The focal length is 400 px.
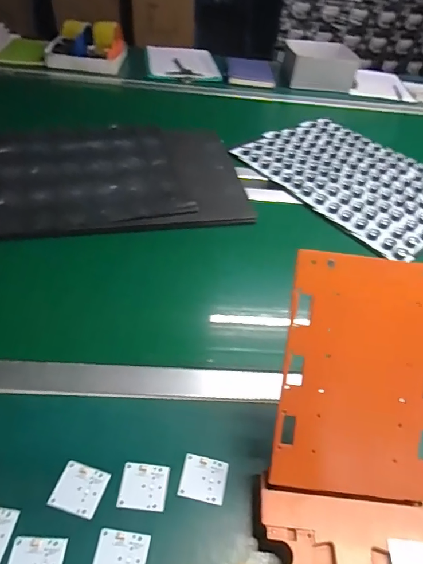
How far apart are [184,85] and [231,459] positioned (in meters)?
1.08

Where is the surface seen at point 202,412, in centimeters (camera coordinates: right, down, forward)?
(-1.3, 17.7, 54.5)

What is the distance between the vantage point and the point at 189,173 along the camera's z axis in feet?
2.75

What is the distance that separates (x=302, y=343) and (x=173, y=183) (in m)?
0.51

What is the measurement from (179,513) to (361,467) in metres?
0.24

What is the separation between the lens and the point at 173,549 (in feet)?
1.59

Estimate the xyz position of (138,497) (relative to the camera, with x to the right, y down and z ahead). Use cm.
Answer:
(-7.6, 22.3, 41.5)

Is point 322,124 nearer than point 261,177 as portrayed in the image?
No

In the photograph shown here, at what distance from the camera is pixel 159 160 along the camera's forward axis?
849 millimetres

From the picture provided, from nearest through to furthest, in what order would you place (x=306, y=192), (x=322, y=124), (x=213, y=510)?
(x=213, y=510)
(x=306, y=192)
(x=322, y=124)

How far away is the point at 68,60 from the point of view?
1.17 metres

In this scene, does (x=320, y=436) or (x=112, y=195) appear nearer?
(x=320, y=436)

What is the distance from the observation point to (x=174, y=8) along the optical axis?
2.26 meters

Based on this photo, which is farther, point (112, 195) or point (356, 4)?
point (356, 4)

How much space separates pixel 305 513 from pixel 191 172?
65.5 cm

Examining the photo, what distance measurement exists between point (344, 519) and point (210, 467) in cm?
14.4

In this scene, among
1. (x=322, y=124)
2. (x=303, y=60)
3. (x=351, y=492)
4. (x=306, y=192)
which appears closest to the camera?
(x=351, y=492)

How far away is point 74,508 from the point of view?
15.92 inches

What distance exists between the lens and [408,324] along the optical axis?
0.39m

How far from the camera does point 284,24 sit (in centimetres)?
216.1

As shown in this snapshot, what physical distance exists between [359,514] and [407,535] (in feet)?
0.15

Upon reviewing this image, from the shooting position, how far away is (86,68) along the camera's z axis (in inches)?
46.68

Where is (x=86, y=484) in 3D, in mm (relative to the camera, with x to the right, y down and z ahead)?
(-132, 213, 423)
